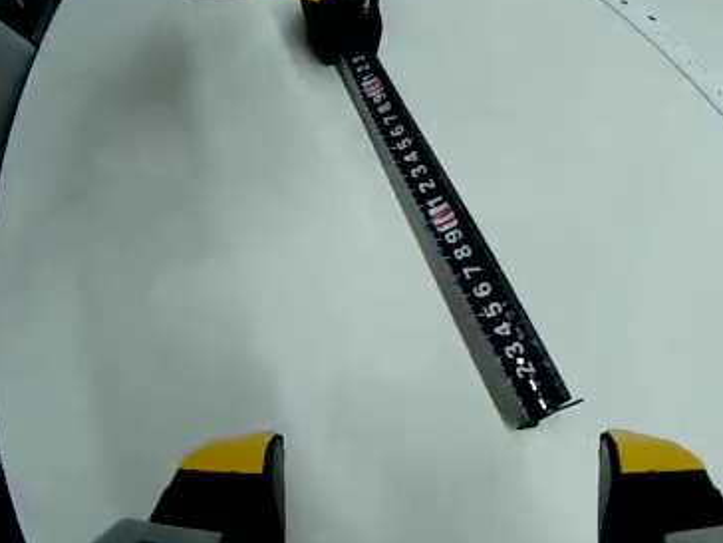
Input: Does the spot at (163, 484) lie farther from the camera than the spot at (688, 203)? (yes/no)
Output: No
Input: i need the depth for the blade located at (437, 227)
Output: About 19.4 cm
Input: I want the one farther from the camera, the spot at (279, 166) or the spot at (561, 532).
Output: The spot at (279, 166)
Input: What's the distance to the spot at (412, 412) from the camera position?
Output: About 17.1 cm
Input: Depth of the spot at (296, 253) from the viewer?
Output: About 20.4 cm
